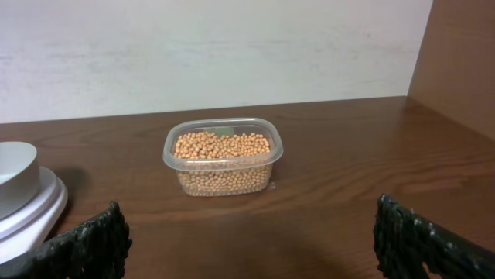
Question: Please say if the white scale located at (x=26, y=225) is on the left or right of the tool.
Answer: From what I can see, left.

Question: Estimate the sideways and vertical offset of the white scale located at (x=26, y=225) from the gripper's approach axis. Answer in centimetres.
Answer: The gripper should go 25 cm left and 13 cm down.

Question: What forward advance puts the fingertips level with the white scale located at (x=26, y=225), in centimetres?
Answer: 14 cm.

